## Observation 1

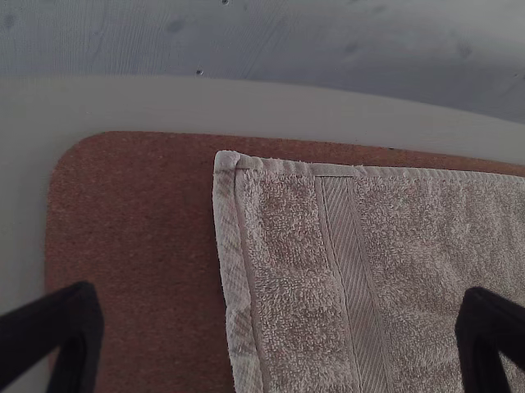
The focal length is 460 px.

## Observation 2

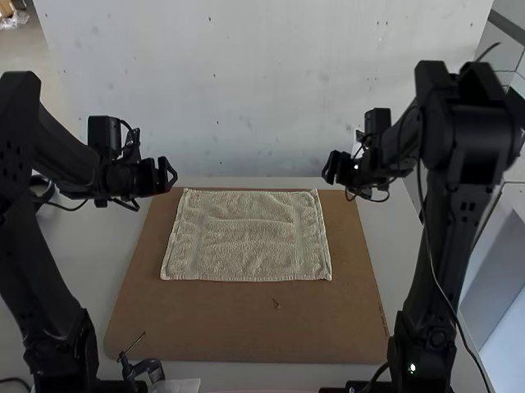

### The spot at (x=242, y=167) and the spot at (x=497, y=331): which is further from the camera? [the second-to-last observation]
The spot at (x=242, y=167).

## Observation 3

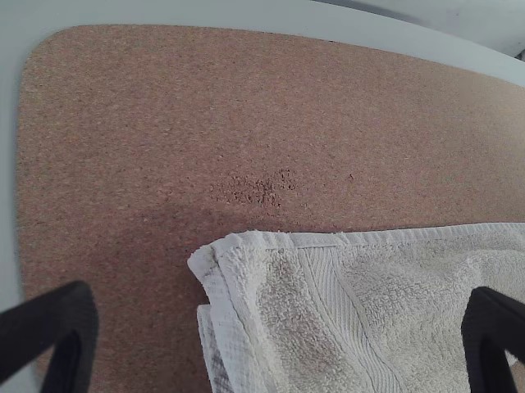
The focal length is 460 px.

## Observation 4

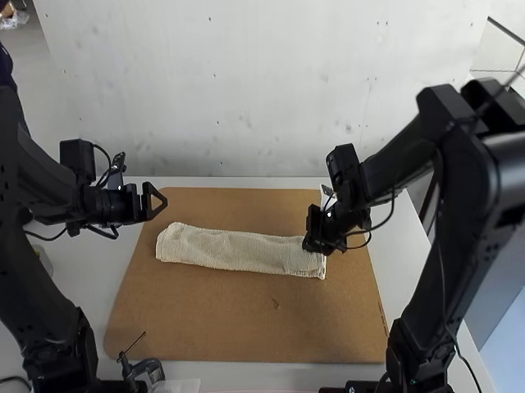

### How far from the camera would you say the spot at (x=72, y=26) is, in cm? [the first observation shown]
About 50.1 centimetres.

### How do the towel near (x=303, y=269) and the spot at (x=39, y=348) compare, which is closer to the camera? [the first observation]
The spot at (x=39, y=348).

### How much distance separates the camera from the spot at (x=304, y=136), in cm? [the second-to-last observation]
About 27.0 centimetres.

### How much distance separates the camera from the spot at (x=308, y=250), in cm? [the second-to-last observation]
About 23.7 centimetres.

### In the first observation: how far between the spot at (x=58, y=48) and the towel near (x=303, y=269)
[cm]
About 50.3 centimetres.

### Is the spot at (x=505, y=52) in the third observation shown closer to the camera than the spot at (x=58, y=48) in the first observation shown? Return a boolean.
False

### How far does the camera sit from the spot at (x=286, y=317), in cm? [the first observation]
About 22.8 centimetres.

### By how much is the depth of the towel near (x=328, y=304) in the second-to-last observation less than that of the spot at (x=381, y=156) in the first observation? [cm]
7.4 centimetres.

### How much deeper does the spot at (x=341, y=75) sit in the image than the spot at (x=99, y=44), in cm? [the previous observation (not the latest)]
About 7.9 centimetres.

